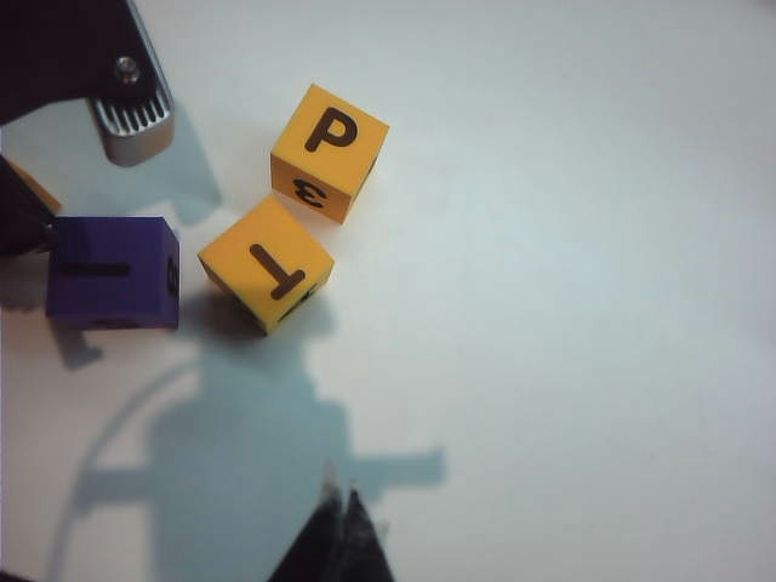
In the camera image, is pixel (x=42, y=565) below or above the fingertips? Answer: Pixel (x=42, y=565) appears below the fingertips in the camera image.
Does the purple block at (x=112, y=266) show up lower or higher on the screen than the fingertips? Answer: The purple block at (x=112, y=266) is higher in the picture.
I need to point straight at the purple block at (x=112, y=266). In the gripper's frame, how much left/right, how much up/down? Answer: Shift 13.3 centimetres to the left and 5.0 centimetres down.
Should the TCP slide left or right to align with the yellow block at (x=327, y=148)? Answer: Left.
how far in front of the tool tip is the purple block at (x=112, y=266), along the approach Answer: Something like 17.2 centimetres.
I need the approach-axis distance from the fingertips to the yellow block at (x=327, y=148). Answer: Still 23.9 centimetres.
